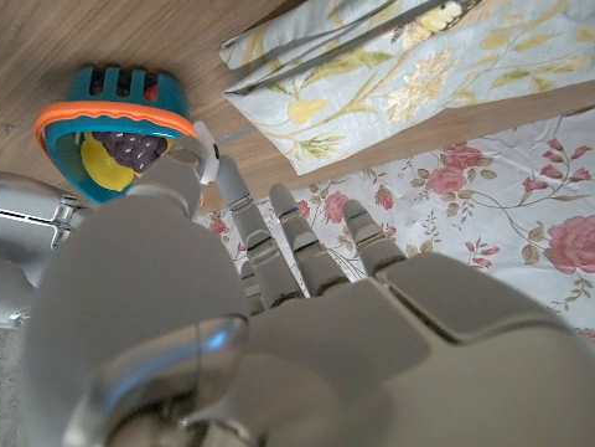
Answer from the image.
(1) I'm wondering how far the surface at x=387, y=152 is from the surface at x=113, y=78. [inches] Answer in JSON.
Solution: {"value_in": 18.8}
(2) What's the distance to the surface at x=518, y=27 from the camera position? [inches] Answer in JSON.
Solution: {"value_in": 11.4}
(3) How far away does the surface at x=319, y=109 sit from the point where this was shot? [inches] Answer in JSON.
Solution: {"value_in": 11.9}
(4) How much distance separates the camera from the surface at x=435, y=178? [inches] Answer in JSON.
Solution: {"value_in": 23.1}
(5) For this image, determine the depth of the surface at x=113, y=78. [inches] Answer in JSON.
Solution: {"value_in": 10.7}
(6) Which one's nearer, the surface at x=422, y=77 or the surface at x=387, y=152? Answer in JSON.
Solution: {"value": "surface at x=422, y=77"}
(7) Depth of the surface at x=96, y=149 from the viewer? [inches] Answer in JSON.
Solution: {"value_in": 12.3}
